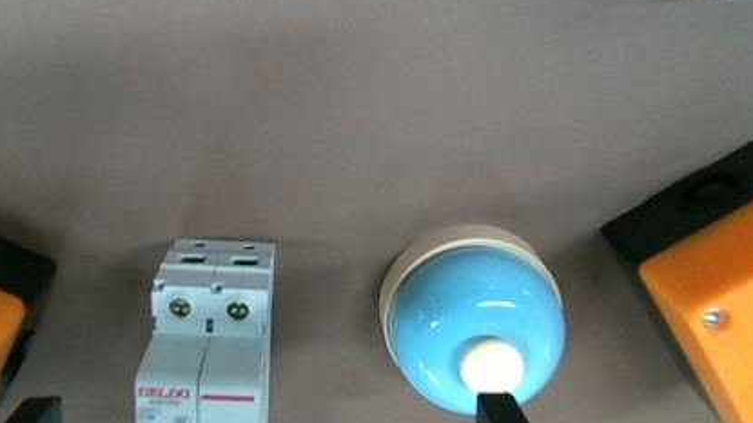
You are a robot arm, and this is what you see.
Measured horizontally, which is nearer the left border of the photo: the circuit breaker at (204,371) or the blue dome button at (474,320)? the circuit breaker
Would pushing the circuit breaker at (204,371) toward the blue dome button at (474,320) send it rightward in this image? yes
